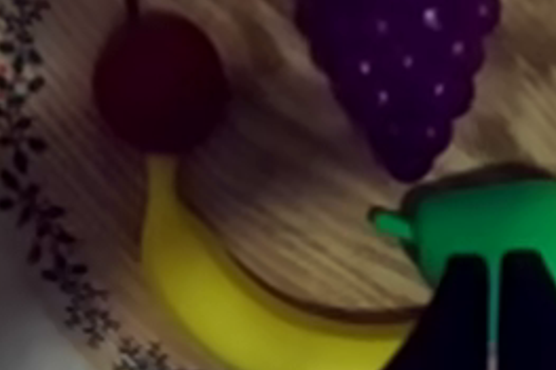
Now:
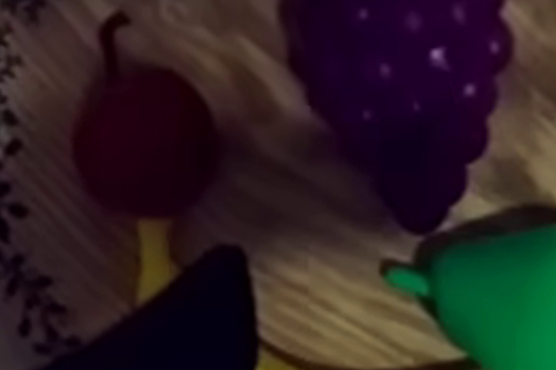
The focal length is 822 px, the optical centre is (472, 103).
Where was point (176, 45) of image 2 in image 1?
out of view
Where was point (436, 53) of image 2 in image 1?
[429, 15]
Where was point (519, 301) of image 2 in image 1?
[493, 247]
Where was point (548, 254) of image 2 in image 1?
[522, 206]
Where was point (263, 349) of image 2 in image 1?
[256, 285]
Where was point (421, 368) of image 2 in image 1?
[401, 311]
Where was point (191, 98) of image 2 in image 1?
[204, 45]
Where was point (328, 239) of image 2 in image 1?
[322, 184]
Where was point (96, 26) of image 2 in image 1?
out of view
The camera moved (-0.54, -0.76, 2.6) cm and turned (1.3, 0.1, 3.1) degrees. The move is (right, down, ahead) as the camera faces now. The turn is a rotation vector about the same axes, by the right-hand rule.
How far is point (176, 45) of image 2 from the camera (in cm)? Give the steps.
Same point in image 1: out of view, so can't triangulate
Estimated depth: about 28.4 cm
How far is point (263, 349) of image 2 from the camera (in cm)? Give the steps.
Same point in image 1: (256, 285)
Lens distortion: too large to triangulate
Estimated depth: about 28.7 cm
